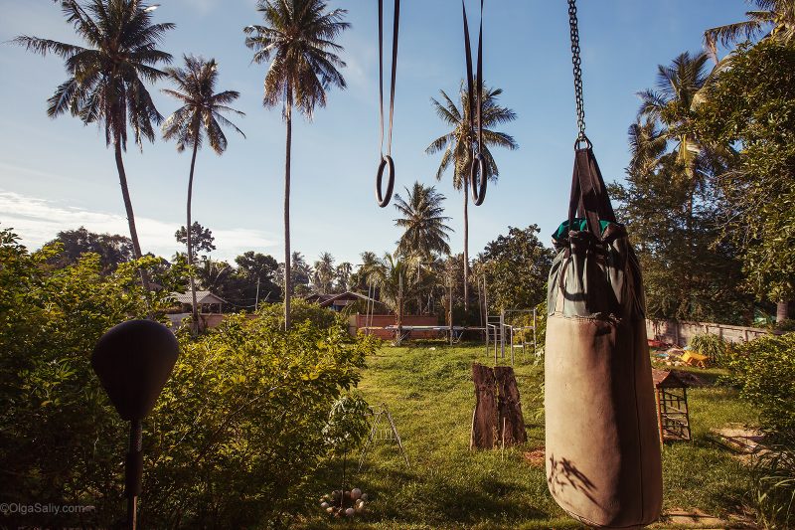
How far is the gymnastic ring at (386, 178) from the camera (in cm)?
264.6
